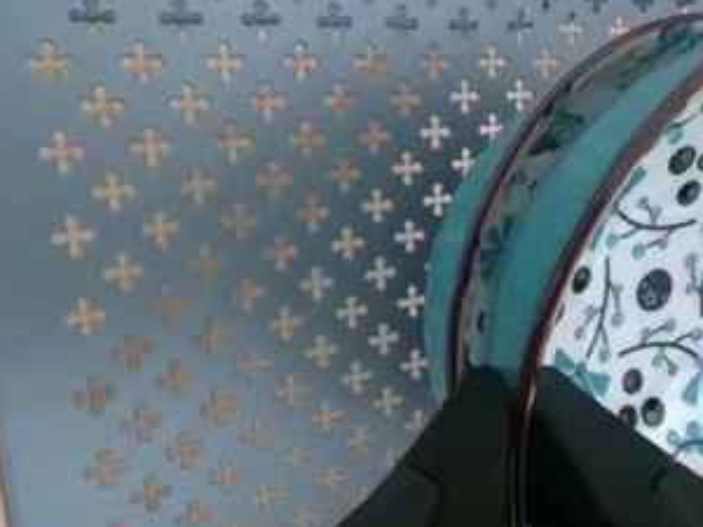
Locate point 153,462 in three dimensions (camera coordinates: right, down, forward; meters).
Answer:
(-0.042, 0.043, 0.168)

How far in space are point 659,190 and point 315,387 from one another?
8.9 cm

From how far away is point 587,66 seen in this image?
0.126 m

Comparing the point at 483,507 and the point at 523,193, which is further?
the point at 523,193

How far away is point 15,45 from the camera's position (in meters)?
0.145

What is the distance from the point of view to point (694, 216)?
0.487 ft

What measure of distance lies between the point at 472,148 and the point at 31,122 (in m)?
0.095

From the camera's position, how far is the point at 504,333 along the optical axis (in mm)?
99

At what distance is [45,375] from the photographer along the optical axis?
0.157 meters

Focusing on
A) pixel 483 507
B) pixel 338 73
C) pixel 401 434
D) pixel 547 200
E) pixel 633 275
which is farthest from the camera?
pixel 401 434

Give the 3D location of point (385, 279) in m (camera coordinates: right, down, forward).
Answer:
(0.009, 0.004, 0.181)

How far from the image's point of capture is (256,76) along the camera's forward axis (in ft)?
0.532

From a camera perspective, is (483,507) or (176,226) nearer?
(483,507)

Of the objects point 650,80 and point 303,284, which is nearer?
point 650,80

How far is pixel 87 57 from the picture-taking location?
149 mm

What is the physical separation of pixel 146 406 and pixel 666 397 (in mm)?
109

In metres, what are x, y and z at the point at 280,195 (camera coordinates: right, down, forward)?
(-0.015, -0.015, 0.168)

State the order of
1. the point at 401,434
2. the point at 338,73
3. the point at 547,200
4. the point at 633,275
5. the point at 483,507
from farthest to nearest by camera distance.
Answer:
the point at 401,434, the point at 338,73, the point at 633,275, the point at 547,200, the point at 483,507

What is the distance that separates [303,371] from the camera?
0.581 feet

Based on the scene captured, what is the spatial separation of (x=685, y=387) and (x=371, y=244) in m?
0.077

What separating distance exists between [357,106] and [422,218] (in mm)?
31

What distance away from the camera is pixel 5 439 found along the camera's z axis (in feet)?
0.512

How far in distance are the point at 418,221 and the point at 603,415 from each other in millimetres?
102
